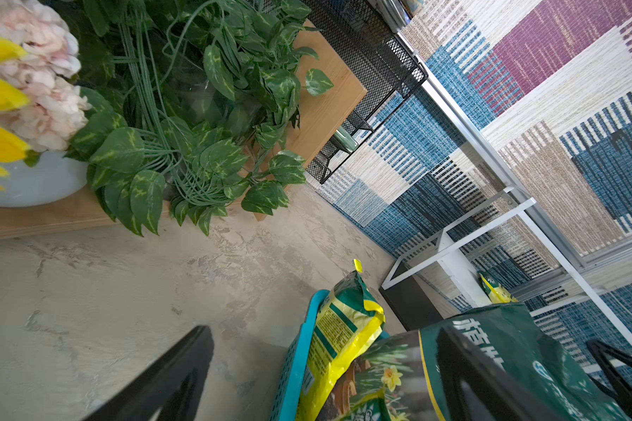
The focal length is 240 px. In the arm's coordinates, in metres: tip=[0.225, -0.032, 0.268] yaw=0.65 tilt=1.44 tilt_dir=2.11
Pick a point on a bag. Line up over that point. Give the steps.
Bag: at (351, 317)
Where the gripper would land: below the picture
Gap right in the picture: about 0.120 m
Gap up in the picture: about 0.095 m
Picture right, in the arm's axes = (cos(yaw), sin(yaw)) = (cos(0.65), sin(0.65)) = (0.796, 0.605)
Picture up, in the arm's axes = (-sin(yaw), cos(yaw)) = (-0.605, 0.796)
Move = gap right * picture right + gap up * picture up = 0.120 * (0.796, 0.605) + 0.095 * (-0.605, 0.796) = (0.038, 0.148) m
Goal = tip + move = (0.225, -0.032) + (0.038, 0.148) = (0.263, 0.116) m
Length of the move = sqrt(0.038^2 + 0.148^2) = 0.153 m
Lined up before the move (within 0.02 m)? 0.153 >= 0.02, so no
